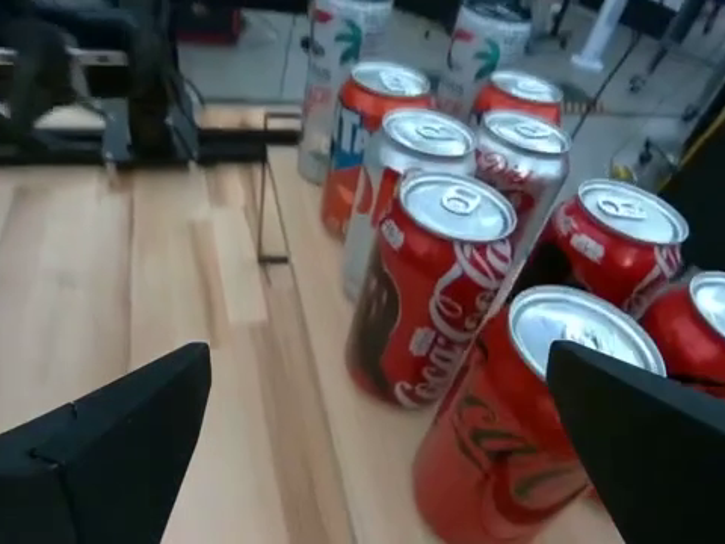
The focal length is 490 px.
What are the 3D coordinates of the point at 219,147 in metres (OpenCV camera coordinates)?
(-0.210, -0.183, 0.714)

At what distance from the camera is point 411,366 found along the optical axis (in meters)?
0.25

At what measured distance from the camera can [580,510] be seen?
262mm

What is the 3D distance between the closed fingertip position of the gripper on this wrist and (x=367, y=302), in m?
0.14

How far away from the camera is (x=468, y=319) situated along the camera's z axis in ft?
0.75

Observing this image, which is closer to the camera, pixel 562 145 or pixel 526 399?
pixel 526 399

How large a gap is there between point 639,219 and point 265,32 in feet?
11.53

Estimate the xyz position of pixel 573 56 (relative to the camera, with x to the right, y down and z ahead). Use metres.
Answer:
(1.694, -1.736, 4.032)

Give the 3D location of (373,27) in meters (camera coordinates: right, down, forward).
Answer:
(0.008, -0.176, 0.355)

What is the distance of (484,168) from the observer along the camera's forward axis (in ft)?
0.97

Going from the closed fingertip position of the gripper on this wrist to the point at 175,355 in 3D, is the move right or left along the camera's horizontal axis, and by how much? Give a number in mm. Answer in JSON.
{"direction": "left", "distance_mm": 42}

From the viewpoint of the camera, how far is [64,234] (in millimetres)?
539

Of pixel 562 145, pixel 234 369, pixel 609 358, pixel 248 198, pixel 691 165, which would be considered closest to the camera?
pixel 609 358

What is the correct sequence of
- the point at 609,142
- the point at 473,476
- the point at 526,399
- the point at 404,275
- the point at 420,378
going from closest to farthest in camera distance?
the point at 526,399 < the point at 473,476 < the point at 404,275 < the point at 420,378 < the point at 609,142

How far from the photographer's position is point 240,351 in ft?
1.54

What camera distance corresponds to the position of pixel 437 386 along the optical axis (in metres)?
0.26

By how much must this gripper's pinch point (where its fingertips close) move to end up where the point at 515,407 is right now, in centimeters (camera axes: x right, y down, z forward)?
(4.5, 2.6, 5.6)

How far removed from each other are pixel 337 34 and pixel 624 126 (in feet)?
10.72

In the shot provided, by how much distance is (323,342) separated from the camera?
12.31 inches

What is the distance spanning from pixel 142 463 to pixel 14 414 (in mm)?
402

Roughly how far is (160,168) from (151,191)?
56 mm

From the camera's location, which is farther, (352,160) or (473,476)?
(352,160)

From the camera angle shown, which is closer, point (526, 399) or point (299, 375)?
point (526, 399)

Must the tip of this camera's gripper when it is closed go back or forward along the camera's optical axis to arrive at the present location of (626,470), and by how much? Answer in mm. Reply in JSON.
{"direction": "back", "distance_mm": 25}

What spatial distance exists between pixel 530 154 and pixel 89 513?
0.28 m

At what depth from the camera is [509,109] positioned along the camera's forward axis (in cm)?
34.9

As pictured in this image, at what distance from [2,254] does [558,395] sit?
579 mm
